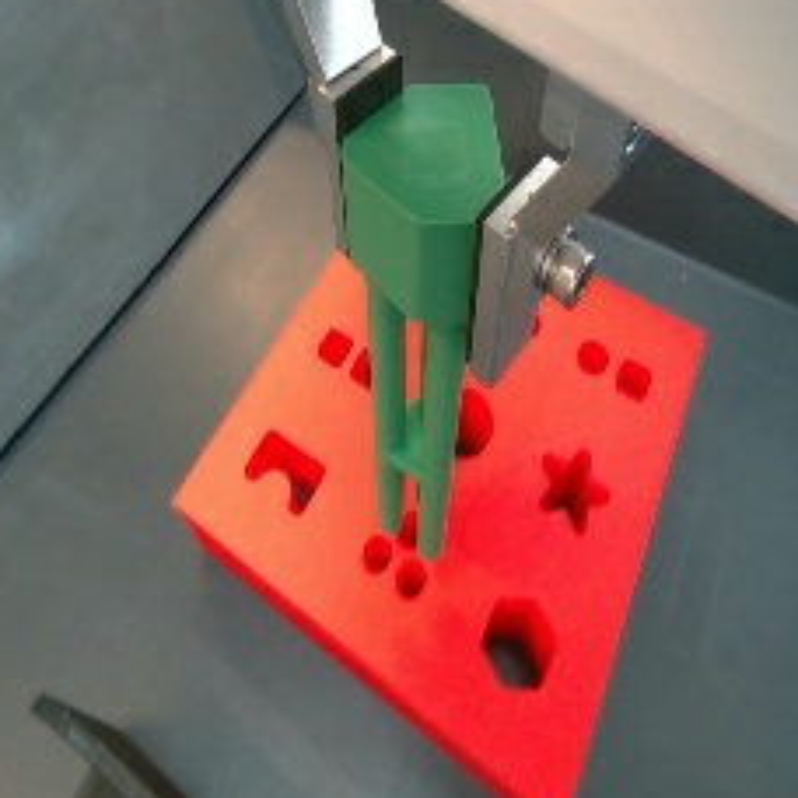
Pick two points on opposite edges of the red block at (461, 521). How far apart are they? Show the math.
Actual span: about 23.4 cm
Opposite edges: (209, 448), (639, 573)
Span in the image = sqrt((639 - 209)^2 + (573 - 448)^2) = 448 px
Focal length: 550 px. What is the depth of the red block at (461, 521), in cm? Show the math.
Depth = focal length * actual span / span in the image = 550 * 23.4 / 448 = 28.7 cm
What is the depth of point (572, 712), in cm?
24.4
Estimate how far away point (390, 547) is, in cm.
28.3
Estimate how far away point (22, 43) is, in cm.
38.7
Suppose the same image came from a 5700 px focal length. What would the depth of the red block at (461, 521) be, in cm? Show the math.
Depth = focal length * actual span / span in the image = 5700 * 23.4 / 448 = 297.7 cm
